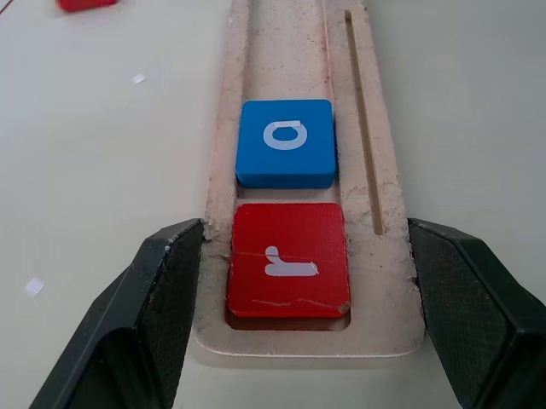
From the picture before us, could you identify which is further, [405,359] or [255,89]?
[255,89]

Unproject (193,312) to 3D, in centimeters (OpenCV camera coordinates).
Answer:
(-2.1, 2.8, 8.8)

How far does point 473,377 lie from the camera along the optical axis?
67 mm

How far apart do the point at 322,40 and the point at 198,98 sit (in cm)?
5.8

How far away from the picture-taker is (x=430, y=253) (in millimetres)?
86

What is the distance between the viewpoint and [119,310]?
0.061 meters

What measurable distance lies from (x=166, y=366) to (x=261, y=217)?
46mm

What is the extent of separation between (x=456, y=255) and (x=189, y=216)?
0.259 ft

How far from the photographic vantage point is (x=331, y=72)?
0.130 metres

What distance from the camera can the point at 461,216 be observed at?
103 millimetres

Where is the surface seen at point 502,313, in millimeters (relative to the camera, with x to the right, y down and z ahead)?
(42, 19, 60)

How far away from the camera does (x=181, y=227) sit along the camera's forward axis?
0.089 metres

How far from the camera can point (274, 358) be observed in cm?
8.8

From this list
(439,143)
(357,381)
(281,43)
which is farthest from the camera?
(281,43)

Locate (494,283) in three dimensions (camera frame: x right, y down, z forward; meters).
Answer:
(0.043, 0.015, 0.065)

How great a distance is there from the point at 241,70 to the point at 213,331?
9.8 cm

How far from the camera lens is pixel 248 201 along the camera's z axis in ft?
0.351

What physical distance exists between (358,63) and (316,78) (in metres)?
0.018

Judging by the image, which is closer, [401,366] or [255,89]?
[401,366]

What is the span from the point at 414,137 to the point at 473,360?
3.00 inches

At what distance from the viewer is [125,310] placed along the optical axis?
0.200 feet

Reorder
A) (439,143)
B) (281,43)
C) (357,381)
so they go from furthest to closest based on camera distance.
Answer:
(281,43) → (439,143) → (357,381)
